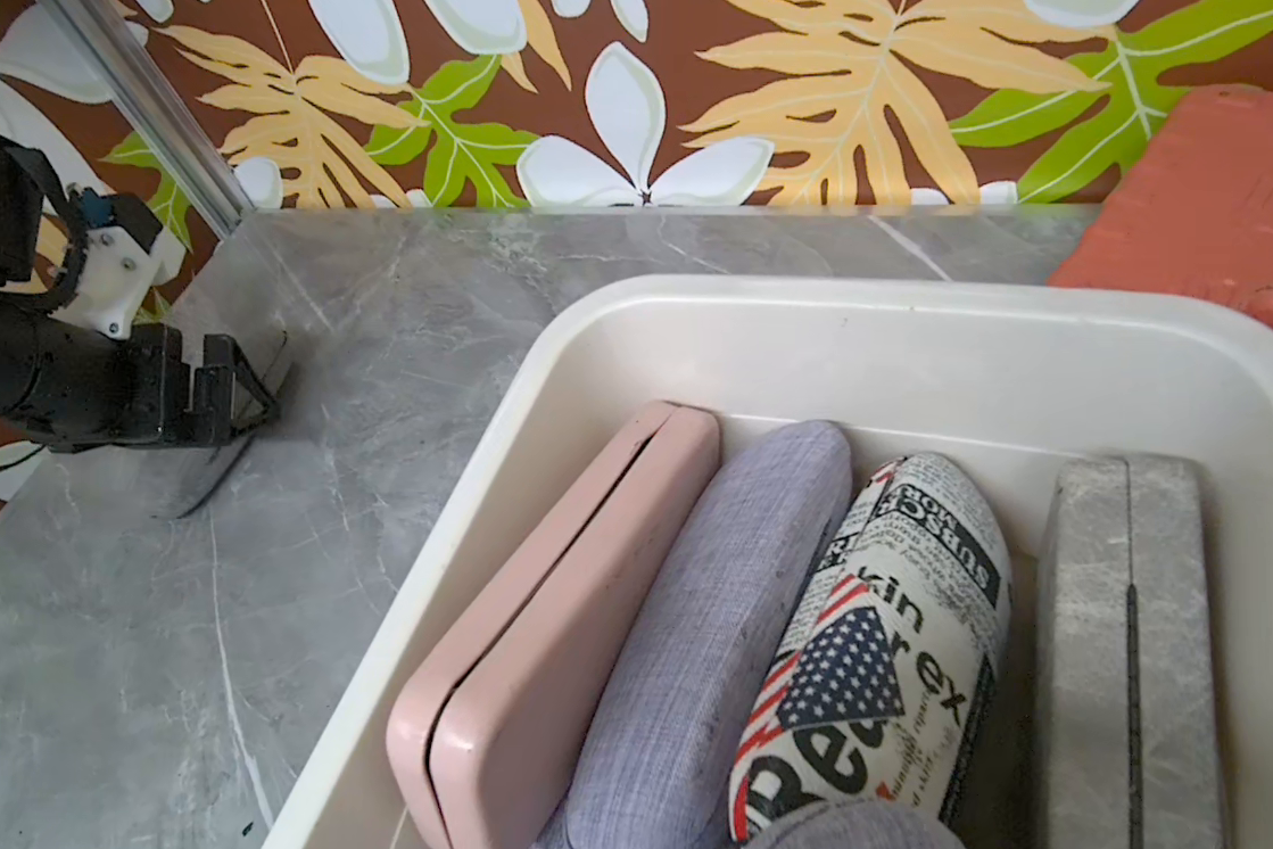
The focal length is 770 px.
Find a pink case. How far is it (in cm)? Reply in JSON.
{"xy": [494, 706], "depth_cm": 19.4}
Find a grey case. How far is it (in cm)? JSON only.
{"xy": [1123, 592], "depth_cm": 19.8}
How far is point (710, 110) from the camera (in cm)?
55.3
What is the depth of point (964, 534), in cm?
24.2
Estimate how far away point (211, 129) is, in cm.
74.5
